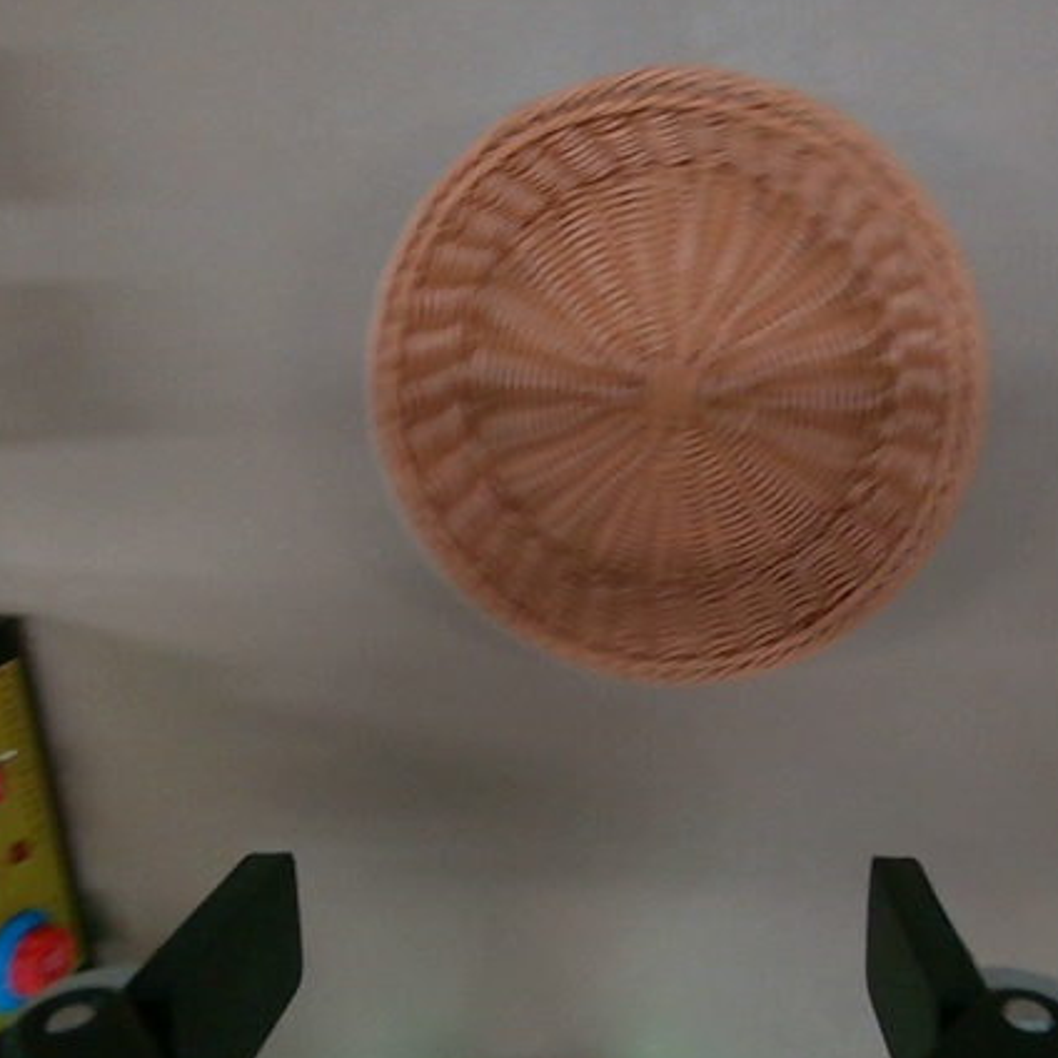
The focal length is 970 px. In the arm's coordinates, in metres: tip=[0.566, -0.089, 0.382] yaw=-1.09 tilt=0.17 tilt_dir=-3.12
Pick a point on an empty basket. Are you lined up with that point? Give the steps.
Empty basket: pixel (682, 375)
Where the gripper would land: (686, 443)
Error right in the picture ≈ -0.002 m
Error up in the picture ≈ 0.036 m
Picture right, in the arm's axes = (cos(yaw), sin(yaw)) = (cos(-1.09), sin(-1.09)) = (0.462, -0.887)
Picture up, in the arm's axes = (-sin(yaw), cos(yaw)) = (0.887, 0.462)
Move = error right * picture right + error up * picture up = -0.002 * (0.462, -0.887) + 0.036 * (0.887, 0.462) = (0.031, 0.018) m
Target = tip + move = (0.566, -0.089) + (0.031, 0.018) = (0.597, -0.071) m
Length of the move = sqrt(0.031^2 + 0.018^2) = 0.036 m
Lined up (within 0.02 m)? 0.036 >= 0.02, so no
